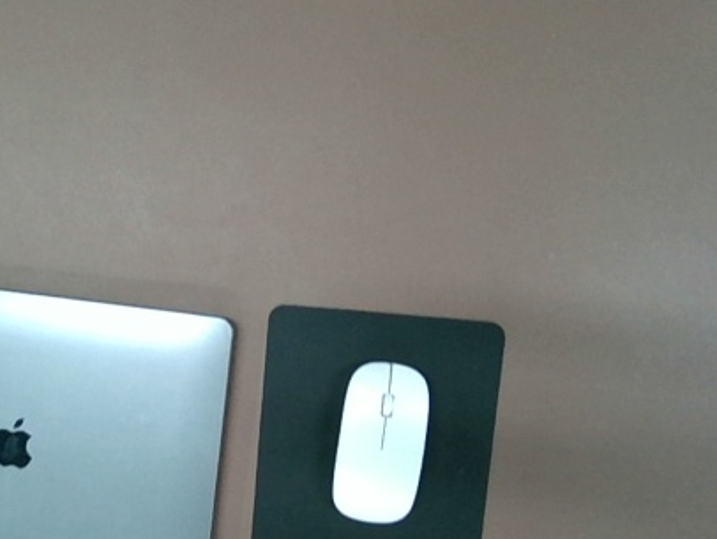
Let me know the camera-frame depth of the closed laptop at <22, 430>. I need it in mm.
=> Around 461 mm
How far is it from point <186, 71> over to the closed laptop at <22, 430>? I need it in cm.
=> Around 28.0 cm
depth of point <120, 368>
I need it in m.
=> Around 0.464 m
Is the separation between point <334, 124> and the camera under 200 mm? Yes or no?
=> No
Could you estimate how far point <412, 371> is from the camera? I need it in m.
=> Around 0.469 m
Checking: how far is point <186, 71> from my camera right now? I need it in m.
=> Around 0.475 m
